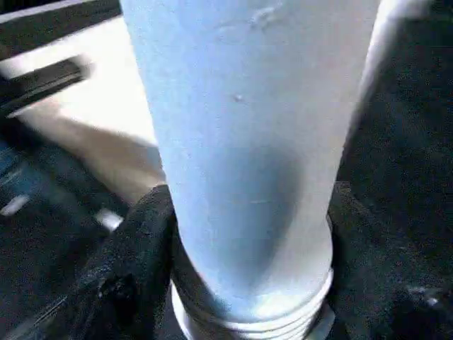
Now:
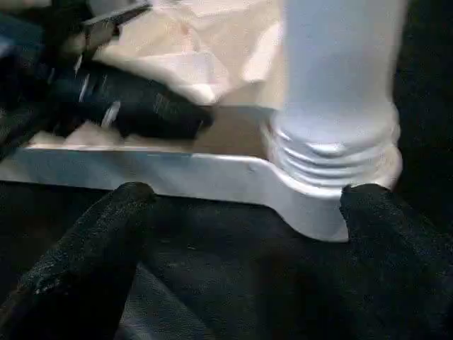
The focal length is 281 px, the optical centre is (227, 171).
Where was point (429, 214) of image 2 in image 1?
out of view
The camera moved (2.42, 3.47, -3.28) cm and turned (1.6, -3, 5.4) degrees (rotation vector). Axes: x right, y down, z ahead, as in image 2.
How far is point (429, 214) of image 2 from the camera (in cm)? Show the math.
Same point in image 1: out of view, so can't triangulate
Depth ≈ 16.2 cm
